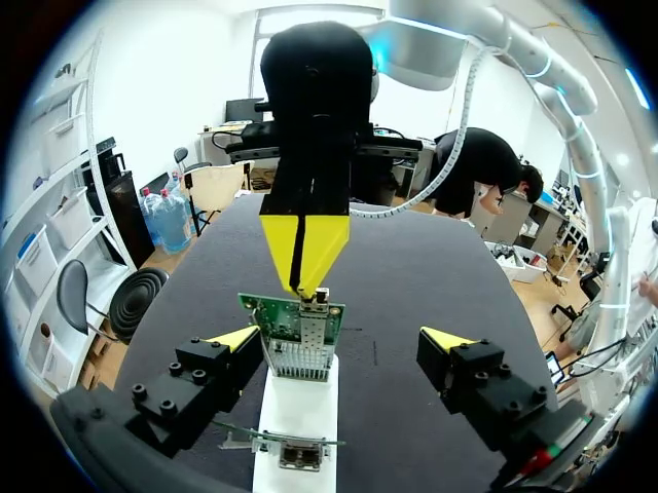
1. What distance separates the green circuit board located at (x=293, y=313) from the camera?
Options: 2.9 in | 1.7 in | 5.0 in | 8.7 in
5.0 in
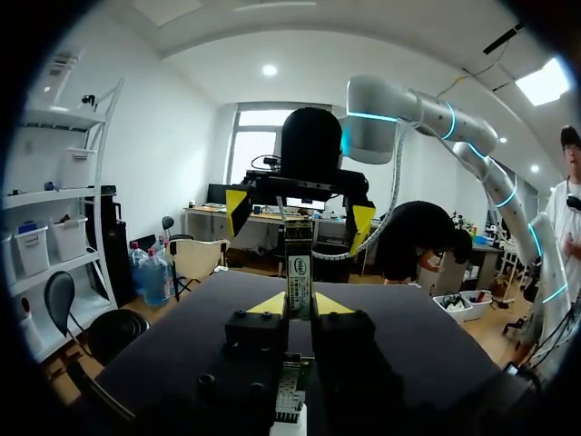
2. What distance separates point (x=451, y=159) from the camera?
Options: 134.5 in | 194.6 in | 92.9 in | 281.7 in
92.9 in
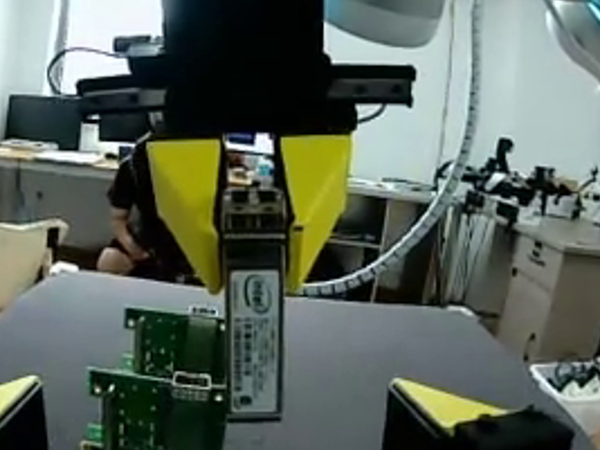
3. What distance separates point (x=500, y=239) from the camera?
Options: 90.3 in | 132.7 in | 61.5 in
90.3 in
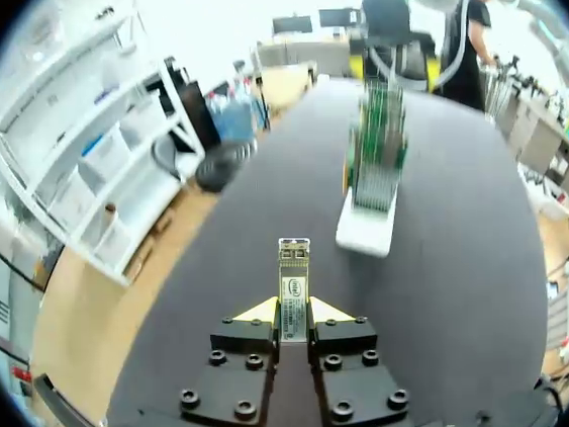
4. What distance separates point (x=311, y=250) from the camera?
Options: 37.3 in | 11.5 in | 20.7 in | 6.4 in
11.5 in
